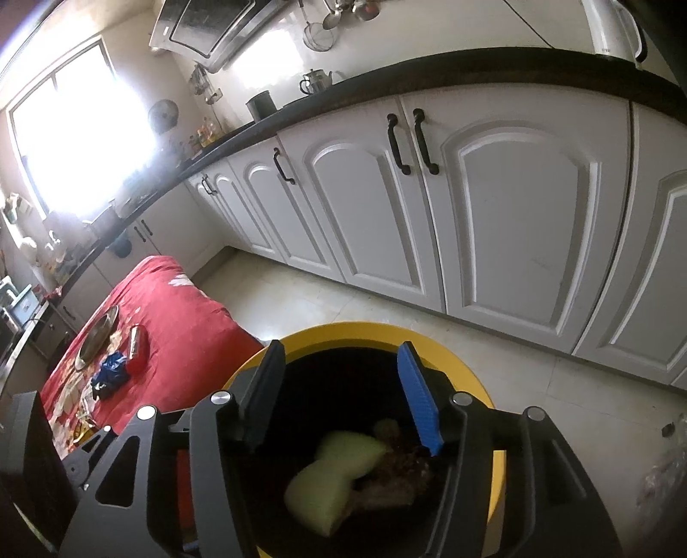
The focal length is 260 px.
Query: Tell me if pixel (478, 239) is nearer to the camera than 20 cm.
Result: No
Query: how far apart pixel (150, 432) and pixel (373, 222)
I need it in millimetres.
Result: Best guess: 668 mm.
